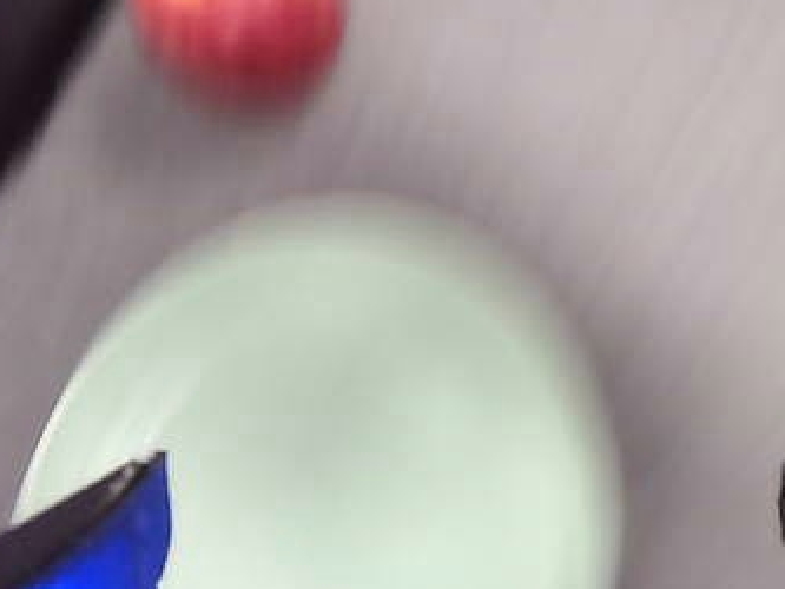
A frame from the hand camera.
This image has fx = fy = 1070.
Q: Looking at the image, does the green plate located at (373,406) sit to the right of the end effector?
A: Nope.
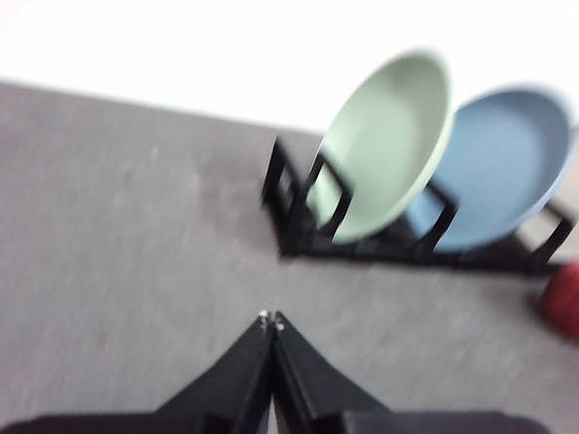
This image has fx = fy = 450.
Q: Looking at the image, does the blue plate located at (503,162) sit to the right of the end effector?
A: Yep.
